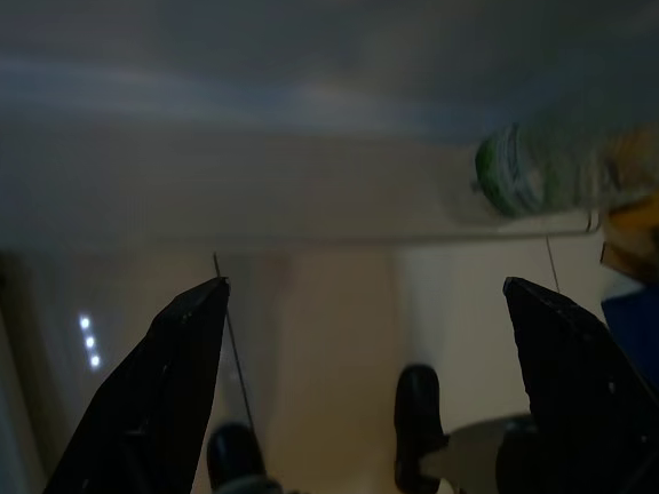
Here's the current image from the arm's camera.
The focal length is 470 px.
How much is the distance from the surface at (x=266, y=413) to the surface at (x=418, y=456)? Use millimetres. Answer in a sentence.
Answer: The real-world distance between the surface at (x=266, y=413) and the surface at (x=418, y=456) is approximately 240 millimetres.
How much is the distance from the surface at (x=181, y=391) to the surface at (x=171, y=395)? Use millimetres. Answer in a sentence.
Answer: The real-world distance between the surface at (x=181, y=391) and the surface at (x=171, y=395) is approximately 3 millimetres.
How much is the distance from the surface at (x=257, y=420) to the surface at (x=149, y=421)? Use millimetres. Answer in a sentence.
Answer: The real-world distance between the surface at (x=257, y=420) and the surface at (x=149, y=421) is approximately 645 millimetres.
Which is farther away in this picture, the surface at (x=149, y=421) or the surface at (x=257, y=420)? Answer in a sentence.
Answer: Seen from the camera, of the surface at (x=149, y=421) and the surface at (x=257, y=420) the further one is the surface at (x=257, y=420).
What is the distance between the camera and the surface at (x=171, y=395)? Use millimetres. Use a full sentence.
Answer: The distance between the camera and the surface at (x=171, y=395) comes out to 77 millimetres.
